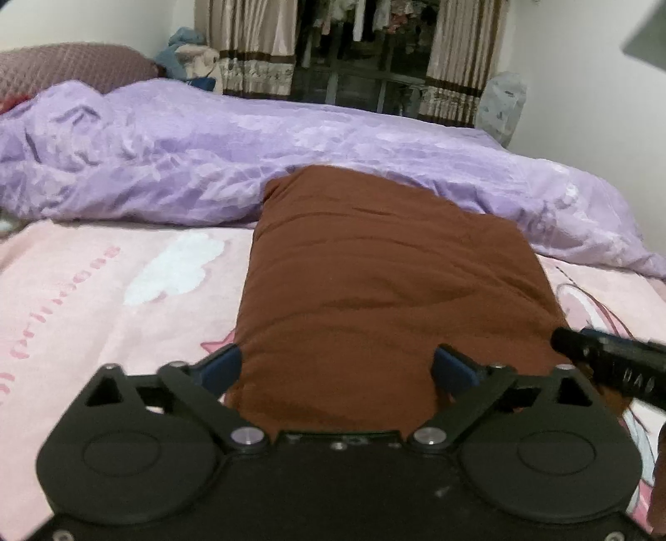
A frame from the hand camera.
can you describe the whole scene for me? it's a bedroom with a bed covered in a pink printed sheet, and a folded brown cloth sits in the middle near a black gripper. a bunched-up purple quilt lies across the bed behind it. at the back there's a dark window with patterned curtains and clothes hanging beyond it.
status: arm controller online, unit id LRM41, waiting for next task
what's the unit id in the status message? the unit id is LRM41.
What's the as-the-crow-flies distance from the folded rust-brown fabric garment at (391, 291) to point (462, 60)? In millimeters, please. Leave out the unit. 2638
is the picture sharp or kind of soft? a bit soft and grainy
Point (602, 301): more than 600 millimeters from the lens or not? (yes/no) No
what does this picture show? a folded brown cloth lying on a bed with a pink printed sheet, with a black gripper in front of it and a purple quilt behind.
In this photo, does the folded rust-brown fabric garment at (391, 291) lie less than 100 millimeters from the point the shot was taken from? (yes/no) No
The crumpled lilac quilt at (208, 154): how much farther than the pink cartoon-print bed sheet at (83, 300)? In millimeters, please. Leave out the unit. 281
